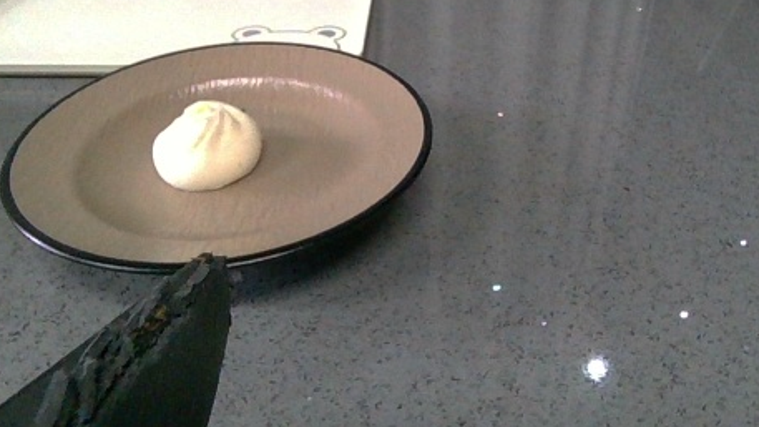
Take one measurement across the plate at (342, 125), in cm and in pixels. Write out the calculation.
Physical size ≈ 22.0 cm
Opposite edges: (2, 170), (431, 140)
Size in pixels = √((431 - 2)² + (170 - 140)²) = 430 px
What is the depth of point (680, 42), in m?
0.598
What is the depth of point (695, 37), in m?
0.610
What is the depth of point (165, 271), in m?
0.276
